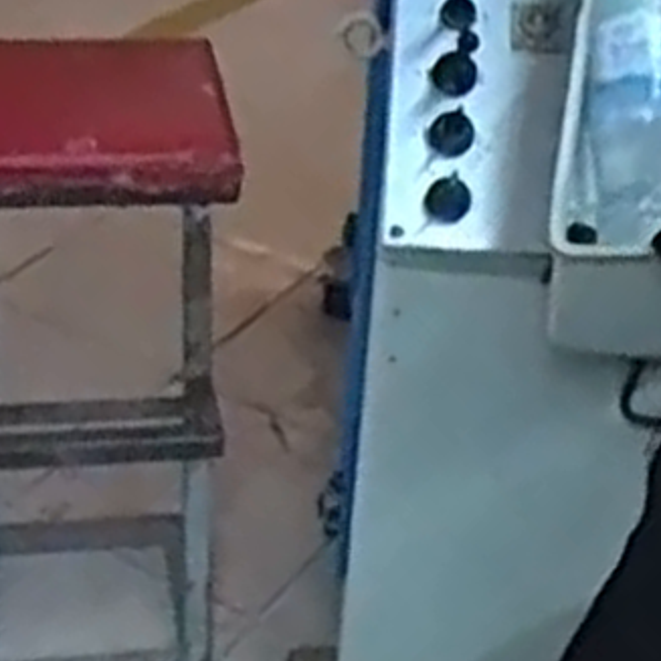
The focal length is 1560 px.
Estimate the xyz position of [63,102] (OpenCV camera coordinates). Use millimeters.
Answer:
(-277, -237, 1634)

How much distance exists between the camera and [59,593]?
2118 millimetres

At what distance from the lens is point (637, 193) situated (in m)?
1.318

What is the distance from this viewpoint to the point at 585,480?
155.8 cm

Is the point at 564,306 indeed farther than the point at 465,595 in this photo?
No

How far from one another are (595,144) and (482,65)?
15.3 centimetres

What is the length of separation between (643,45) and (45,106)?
2.132ft

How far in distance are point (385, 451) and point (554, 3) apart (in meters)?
0.483

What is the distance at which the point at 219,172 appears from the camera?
155.4 centimetres

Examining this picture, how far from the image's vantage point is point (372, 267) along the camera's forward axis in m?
1.467

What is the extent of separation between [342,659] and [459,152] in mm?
661

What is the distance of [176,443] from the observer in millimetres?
1763

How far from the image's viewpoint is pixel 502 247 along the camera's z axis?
1410 mm

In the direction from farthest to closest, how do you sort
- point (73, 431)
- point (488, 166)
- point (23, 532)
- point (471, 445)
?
point (23, 532), point (73, 431), point (471, 445), point (488, 166)

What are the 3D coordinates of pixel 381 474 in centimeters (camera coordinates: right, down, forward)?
(5.3, 14.9, 162.7)

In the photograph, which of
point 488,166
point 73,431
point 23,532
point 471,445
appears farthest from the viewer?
point 23,532

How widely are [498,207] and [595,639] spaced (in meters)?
0.389

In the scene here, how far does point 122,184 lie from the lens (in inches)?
61.02

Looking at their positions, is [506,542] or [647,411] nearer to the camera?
[647,411]

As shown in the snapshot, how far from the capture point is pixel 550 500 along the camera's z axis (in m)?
1.584

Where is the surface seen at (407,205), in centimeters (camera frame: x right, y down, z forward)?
(7.0, -11.4, 141.9)

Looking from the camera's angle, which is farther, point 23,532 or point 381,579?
point 23,532

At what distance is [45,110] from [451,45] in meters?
0.440
